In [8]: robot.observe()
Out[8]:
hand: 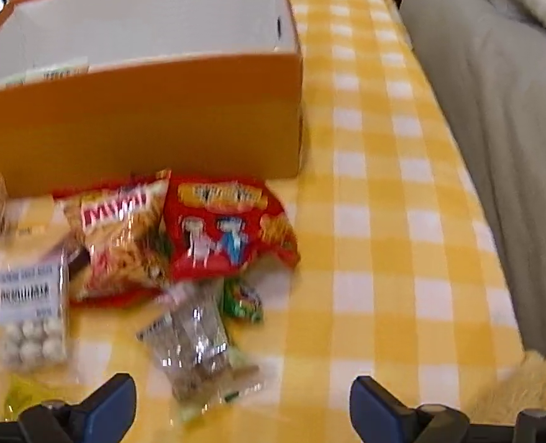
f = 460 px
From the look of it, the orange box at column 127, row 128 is 32.3 cm from the camera.
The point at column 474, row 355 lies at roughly 27.6 cm from the camera.
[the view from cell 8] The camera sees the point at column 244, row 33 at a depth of 48.9 cm.
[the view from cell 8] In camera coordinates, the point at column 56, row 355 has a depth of 26.5 cm.
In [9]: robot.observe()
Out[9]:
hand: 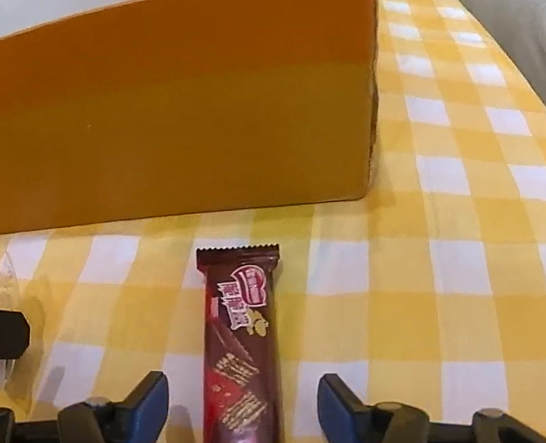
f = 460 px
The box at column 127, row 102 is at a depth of 18.7 cm.
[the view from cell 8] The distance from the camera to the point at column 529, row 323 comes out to 44.6 cm.
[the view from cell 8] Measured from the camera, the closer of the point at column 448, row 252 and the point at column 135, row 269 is the point at column 135, row 269.
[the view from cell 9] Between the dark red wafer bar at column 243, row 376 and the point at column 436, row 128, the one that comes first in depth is the dark red wafer bar at column 243, row 376.
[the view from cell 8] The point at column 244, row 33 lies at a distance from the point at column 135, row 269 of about 32.3 cm.
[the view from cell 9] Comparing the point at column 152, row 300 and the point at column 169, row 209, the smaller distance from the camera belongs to the point at column 152, row 300.
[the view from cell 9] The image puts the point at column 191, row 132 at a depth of 20.1 cm.
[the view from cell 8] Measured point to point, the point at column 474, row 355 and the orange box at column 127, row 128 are 28.6 cm apart.
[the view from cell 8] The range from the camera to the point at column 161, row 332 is 25.3 cm.
